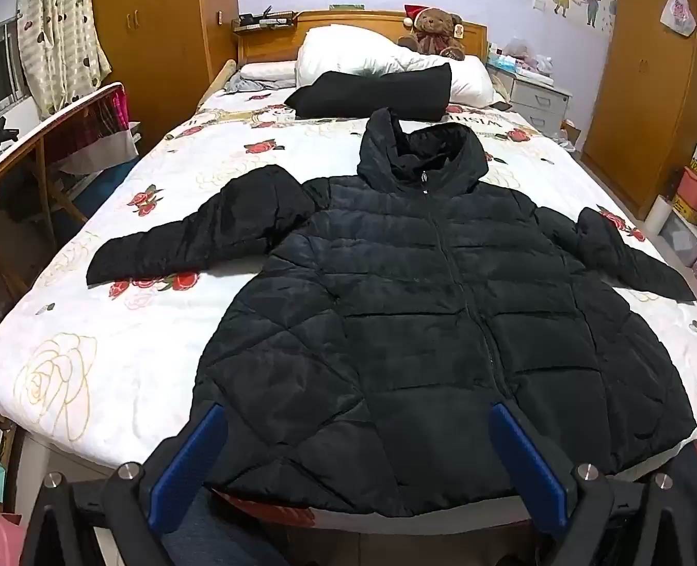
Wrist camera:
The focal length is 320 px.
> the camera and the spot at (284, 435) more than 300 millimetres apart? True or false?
false
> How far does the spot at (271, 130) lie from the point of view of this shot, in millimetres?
approximately 905 millimetres
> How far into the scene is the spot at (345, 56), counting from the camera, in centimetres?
approximately 109.0 centimetres
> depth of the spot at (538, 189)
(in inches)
approximately 25.8 inches
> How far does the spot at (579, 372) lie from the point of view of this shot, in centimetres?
approximately 21.9 centimetres
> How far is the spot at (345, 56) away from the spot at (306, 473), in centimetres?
approximately 141.5 centimetres
